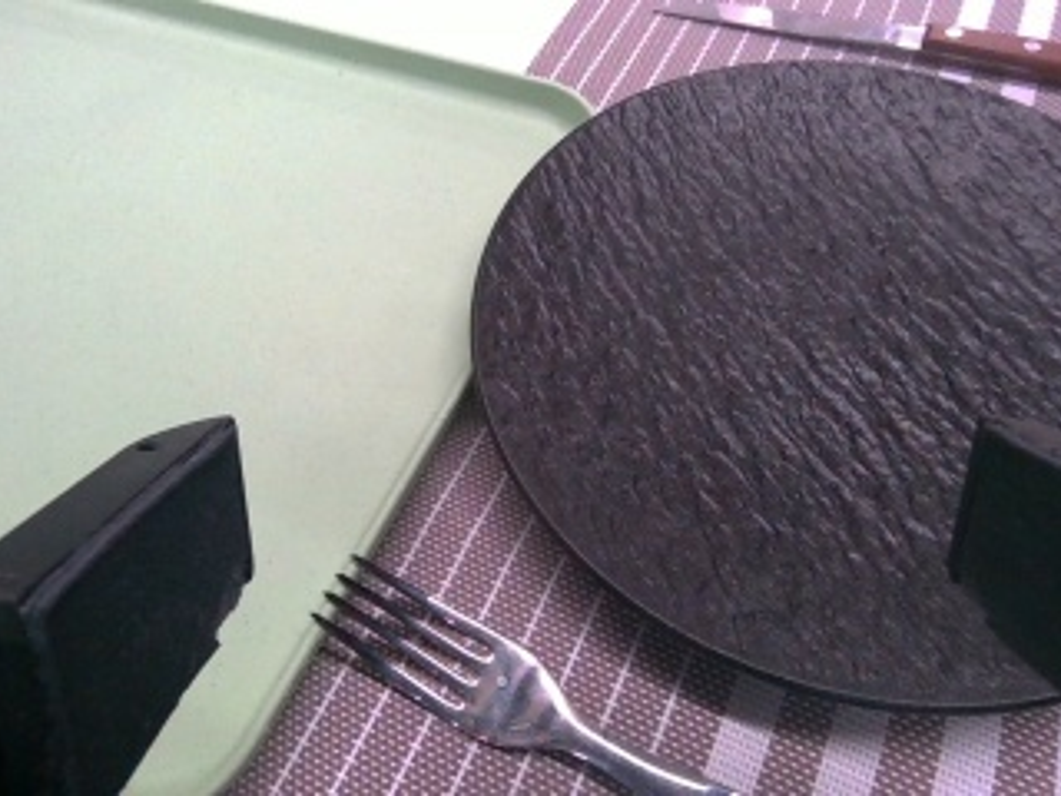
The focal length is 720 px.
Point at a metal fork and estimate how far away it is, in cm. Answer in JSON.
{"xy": [499, 701], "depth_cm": 17.5}
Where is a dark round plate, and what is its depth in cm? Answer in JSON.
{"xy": [827, 260], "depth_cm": 21.7}
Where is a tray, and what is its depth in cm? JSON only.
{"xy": [167, 194], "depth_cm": 27.1}
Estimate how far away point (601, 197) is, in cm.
23.0
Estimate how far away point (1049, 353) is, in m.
0.194
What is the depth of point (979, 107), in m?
0.234
